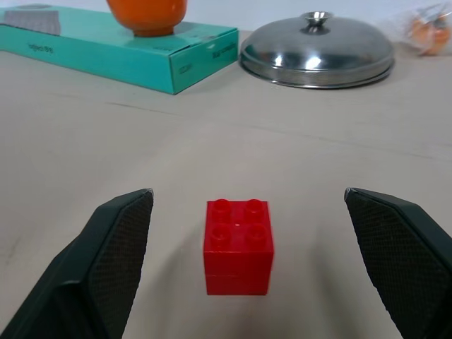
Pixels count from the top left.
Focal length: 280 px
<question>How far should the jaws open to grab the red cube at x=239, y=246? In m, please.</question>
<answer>Looks like 0.028m.</answer>
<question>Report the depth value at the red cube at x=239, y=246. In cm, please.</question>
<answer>That's 11.1cm.</answer>
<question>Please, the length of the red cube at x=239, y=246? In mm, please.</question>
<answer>Roughly 42mm at its longest.</answer>
